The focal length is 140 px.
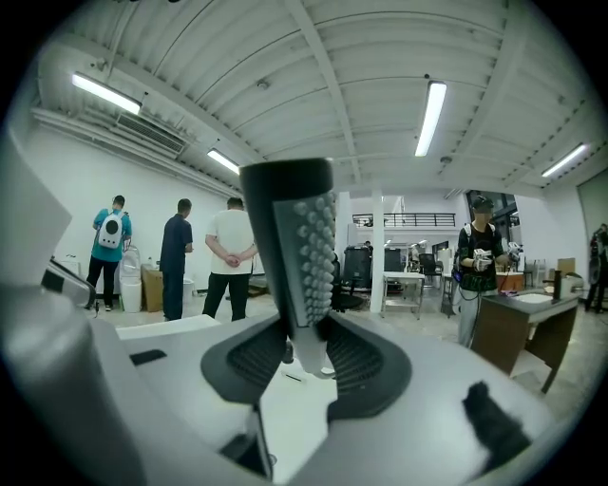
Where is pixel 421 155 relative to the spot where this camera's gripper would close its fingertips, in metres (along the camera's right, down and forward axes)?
(1.701, -1.352, 1.482)

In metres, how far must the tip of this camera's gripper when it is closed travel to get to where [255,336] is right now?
0.049

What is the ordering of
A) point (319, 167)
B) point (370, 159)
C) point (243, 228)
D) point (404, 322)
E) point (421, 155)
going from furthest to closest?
point (370, 159) → point (404, 322) → point (421, 155) → point (243, 228) → point (319, 167)

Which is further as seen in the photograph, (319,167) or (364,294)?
(364,294)

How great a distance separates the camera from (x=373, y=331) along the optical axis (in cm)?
6.1

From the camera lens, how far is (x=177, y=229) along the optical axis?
1.270 m

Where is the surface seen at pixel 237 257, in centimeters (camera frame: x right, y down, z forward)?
(-65.2, 14.3, 126.9)

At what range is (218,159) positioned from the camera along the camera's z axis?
2027mm

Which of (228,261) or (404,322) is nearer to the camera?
(228,261)

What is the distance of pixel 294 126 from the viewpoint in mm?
1807

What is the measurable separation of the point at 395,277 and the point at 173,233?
11.102ft

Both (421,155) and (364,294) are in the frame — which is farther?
(364,294)

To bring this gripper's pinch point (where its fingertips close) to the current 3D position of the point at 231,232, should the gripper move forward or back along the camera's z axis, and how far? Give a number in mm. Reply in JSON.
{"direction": "forward", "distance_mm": 1184}

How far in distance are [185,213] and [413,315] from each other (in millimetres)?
3978

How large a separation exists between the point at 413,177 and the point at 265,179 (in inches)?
147.67

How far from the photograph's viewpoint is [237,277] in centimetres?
131.8

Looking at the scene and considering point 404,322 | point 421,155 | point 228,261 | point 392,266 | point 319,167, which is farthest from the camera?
point 392,266

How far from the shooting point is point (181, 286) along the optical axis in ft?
4.333

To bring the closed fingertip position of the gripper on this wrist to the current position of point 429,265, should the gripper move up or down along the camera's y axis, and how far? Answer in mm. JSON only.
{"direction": "down", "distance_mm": 579}

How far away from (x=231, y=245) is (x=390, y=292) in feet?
10.800

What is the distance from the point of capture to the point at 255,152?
7.671 feet

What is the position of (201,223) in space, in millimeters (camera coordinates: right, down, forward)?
(-2564, -465, 3017)

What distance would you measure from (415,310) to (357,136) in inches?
136.86

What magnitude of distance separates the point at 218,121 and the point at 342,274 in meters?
3.855

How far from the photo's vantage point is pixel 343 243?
394.6cm

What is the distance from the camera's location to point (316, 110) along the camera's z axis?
59.33 inches

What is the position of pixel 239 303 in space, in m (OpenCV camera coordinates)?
(-0.683, 0.619, 1.314)
